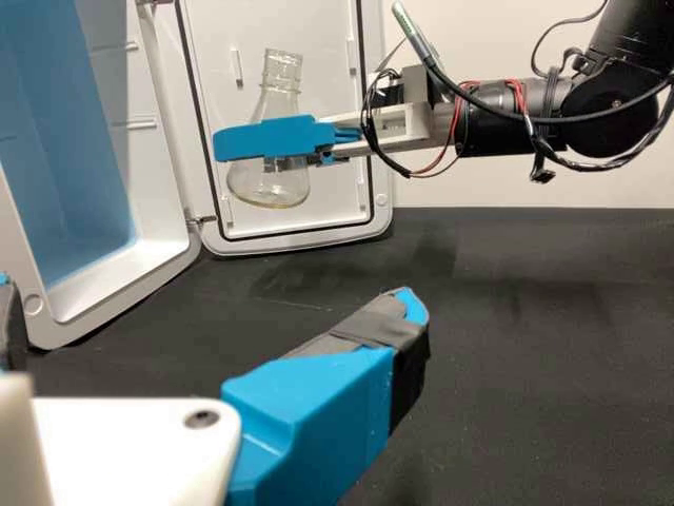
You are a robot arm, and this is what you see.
### How much distance separates the camera from point column 555, row 329? Report lengths in centimeters.
41.6

### Can the camera see the door right now?
Yes

### is point column 87, row 306 further away than 100 cm from cam
No

